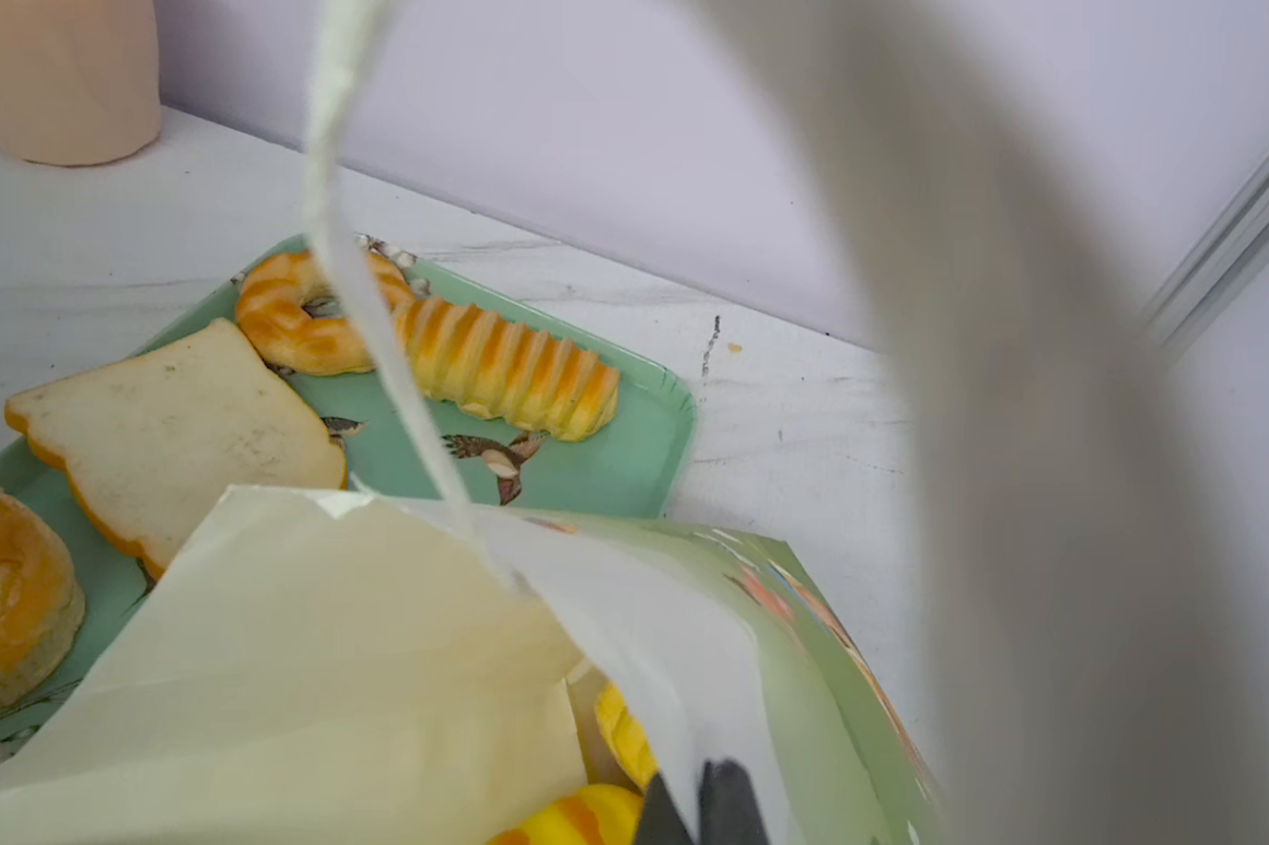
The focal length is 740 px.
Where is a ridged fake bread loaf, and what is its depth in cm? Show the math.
Location: (489, 363)
Opposite edges: (400, 334), (613, 411)
Apparent size = sqrt((613 - 400)^2 + (411 - 334)^2) = 226 px
Real size ≈ 13.6 cm
Distance = focal length * real size / apparent size = 740 * 13.6 / 226 = 44.5 cm
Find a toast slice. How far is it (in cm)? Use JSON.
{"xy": [183, 422], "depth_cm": 38.7}
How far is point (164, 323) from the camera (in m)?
0.456
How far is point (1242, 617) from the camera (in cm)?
42.6
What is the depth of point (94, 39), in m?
0.473
